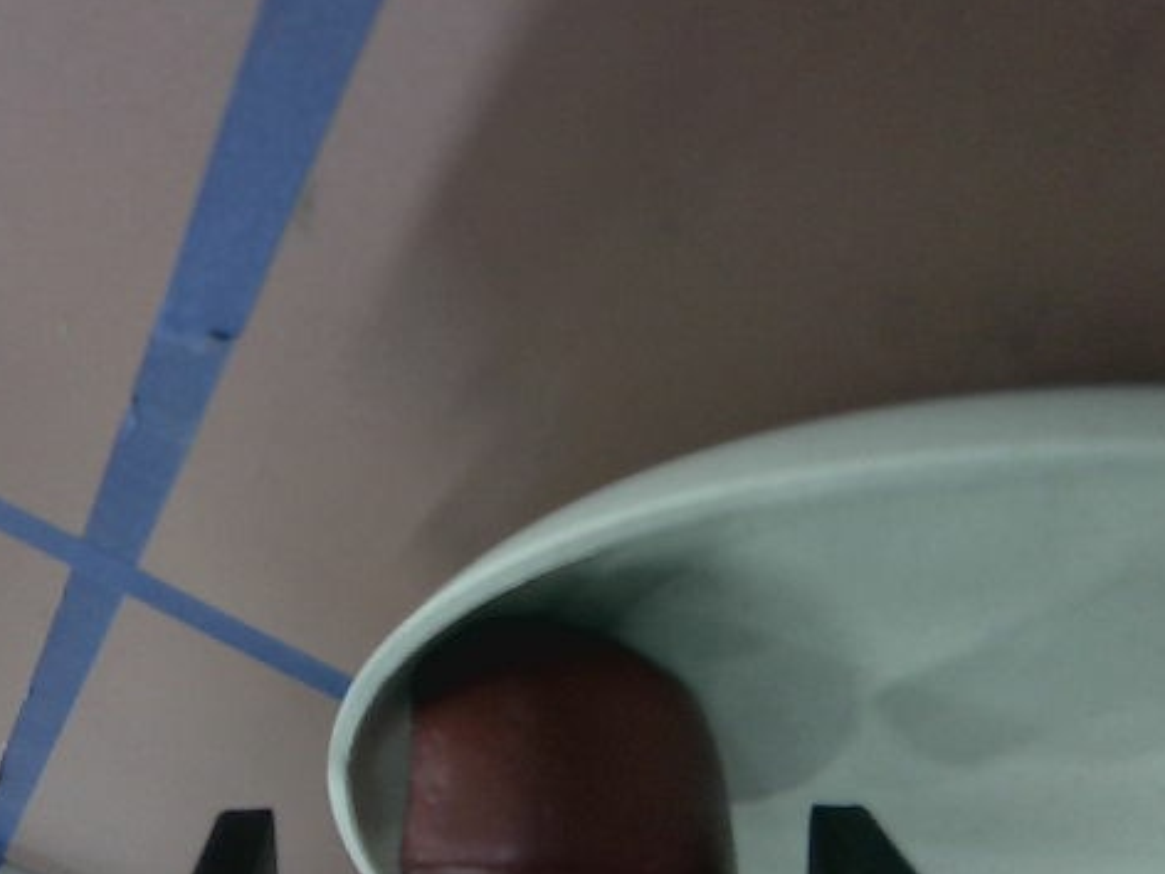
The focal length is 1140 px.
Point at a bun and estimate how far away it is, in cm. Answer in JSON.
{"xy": [566, 815], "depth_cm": 12.9}
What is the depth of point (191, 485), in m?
0.163
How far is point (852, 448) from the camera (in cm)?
9.2
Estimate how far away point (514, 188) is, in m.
0.111
